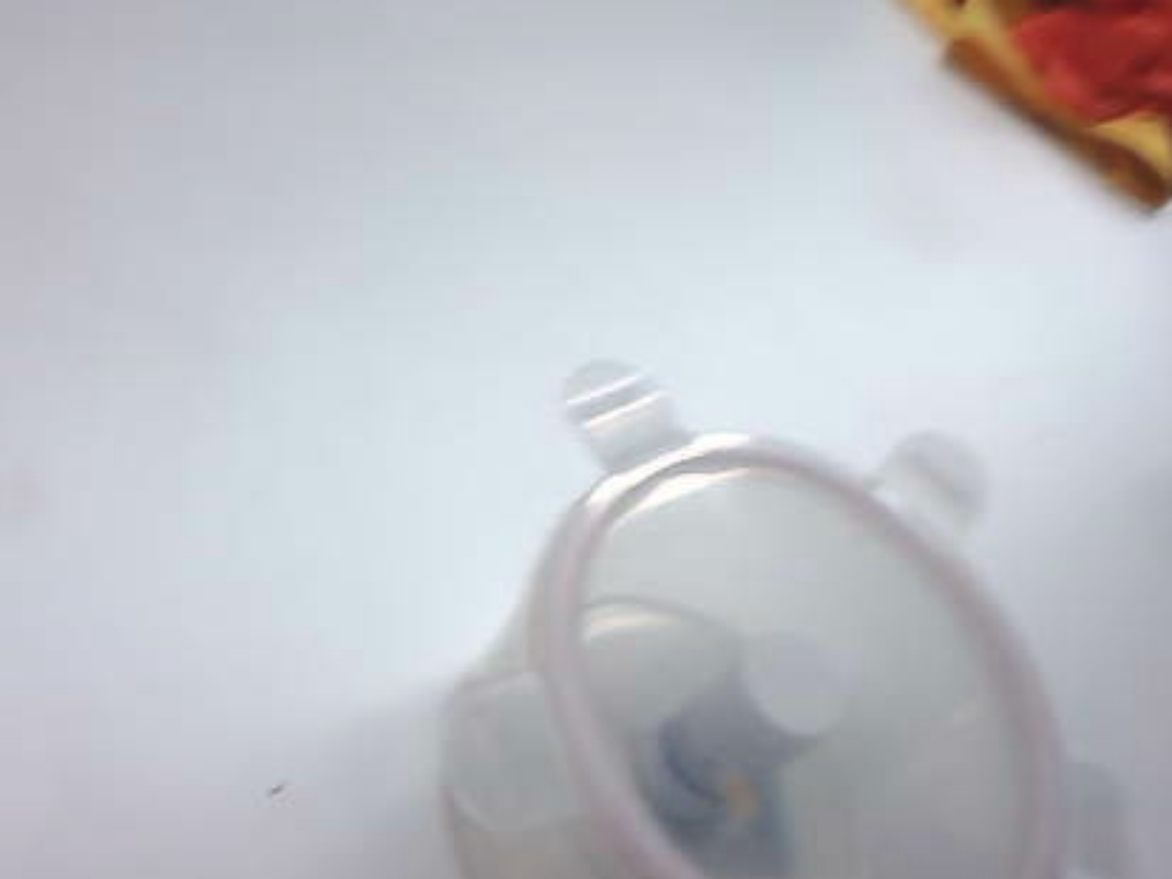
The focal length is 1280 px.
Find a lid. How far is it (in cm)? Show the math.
Pixel: (801, 715)
Edges: (534, 602), (1060, 844)
Apparent size = sqrt((1060 - 534)**2 + (844 - 602)**2) = 579 px
True size ~ 15.2 cm
Distance from the camera = focal length * true size / apparent size = 1280 * 15.2 / 579 = 33.6 cm
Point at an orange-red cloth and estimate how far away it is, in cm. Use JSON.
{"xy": [1162, 41], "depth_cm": 80.8}
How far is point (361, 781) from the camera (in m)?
0.347
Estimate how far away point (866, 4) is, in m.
0.775
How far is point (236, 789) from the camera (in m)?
0.330
